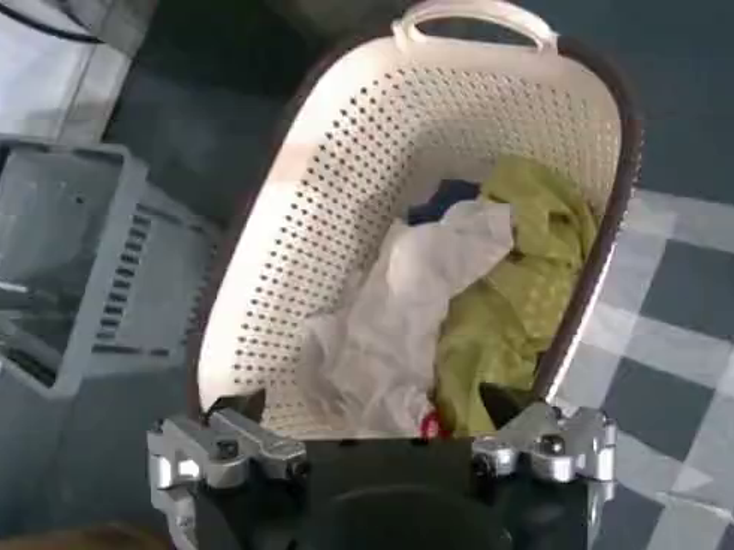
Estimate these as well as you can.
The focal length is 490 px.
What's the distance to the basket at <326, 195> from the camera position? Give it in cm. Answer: It's roughly 49.6 centimetres from the lens.
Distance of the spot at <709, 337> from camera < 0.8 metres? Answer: Yep
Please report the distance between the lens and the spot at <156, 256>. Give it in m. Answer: I'd say 0.615 metres.
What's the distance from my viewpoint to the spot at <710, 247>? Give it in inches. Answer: Its depth is about 16.8 inches.
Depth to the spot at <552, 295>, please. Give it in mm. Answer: Roughly 401 millimetres.
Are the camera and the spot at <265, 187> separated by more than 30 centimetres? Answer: Yep
